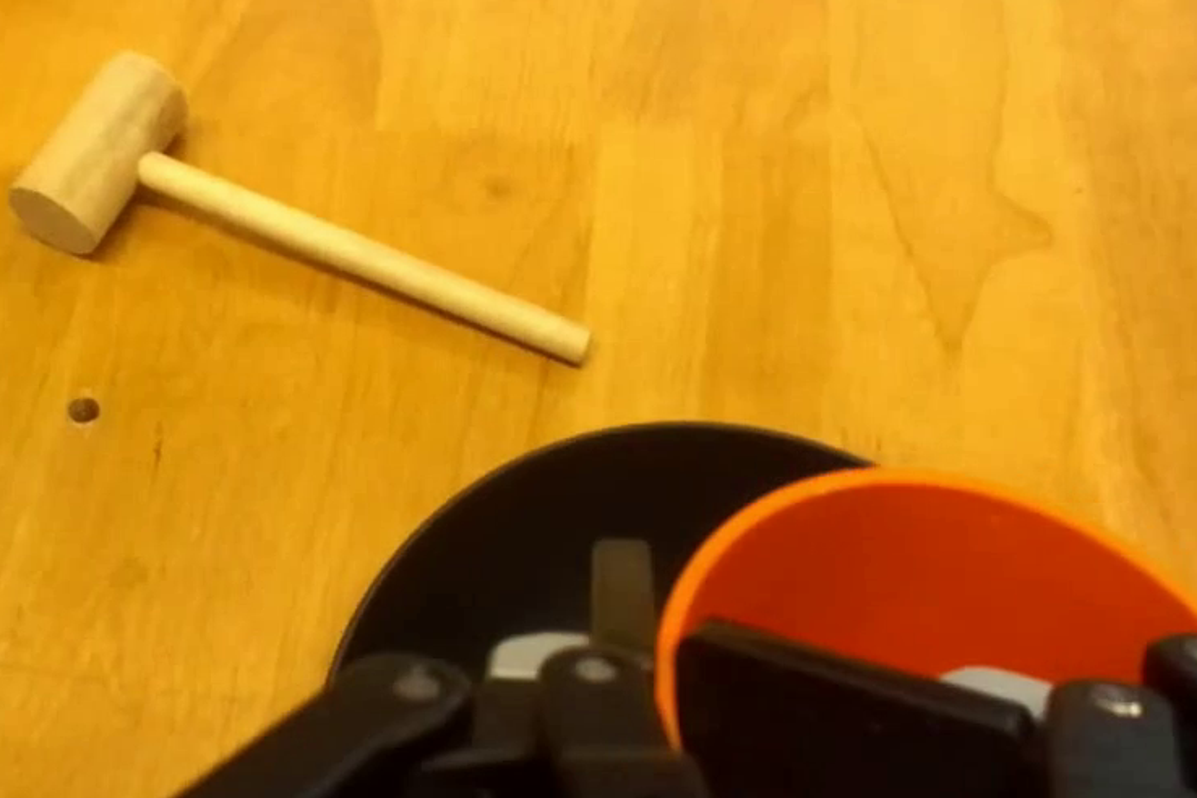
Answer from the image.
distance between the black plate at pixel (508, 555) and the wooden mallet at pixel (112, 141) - 189 mm
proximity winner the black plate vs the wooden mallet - the black plate
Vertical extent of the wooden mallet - 29 mm
